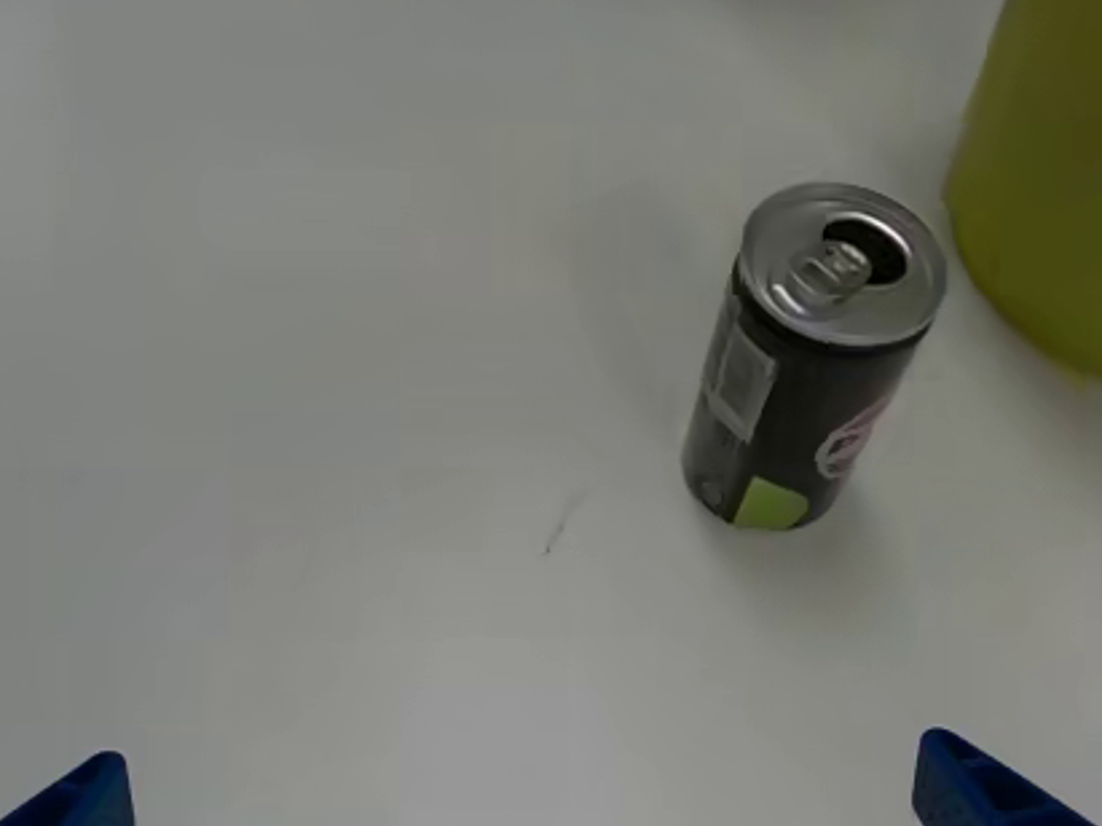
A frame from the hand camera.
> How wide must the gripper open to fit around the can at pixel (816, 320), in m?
Probably around 0.048m.
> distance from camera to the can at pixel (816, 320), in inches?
It's about 9.9in away.
